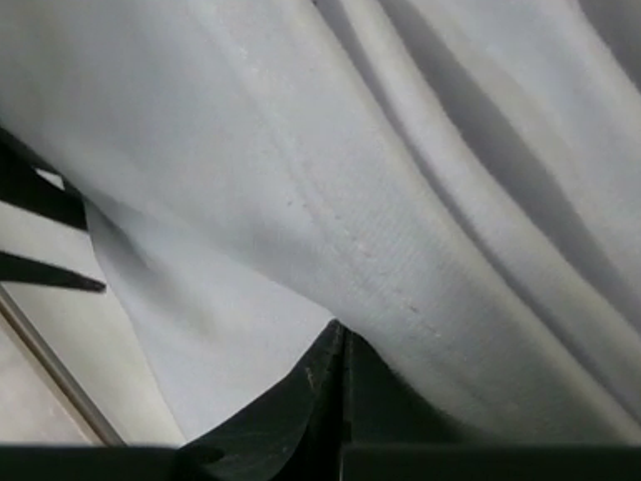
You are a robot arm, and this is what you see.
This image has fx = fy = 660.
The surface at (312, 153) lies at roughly 12 cm from the camera.
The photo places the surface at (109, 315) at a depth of 27 cm.
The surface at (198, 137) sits 15 cm from the camera.
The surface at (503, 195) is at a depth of 11 cm.
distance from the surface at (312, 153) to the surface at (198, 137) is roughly 4 cm
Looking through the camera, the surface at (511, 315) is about 10 cm away.
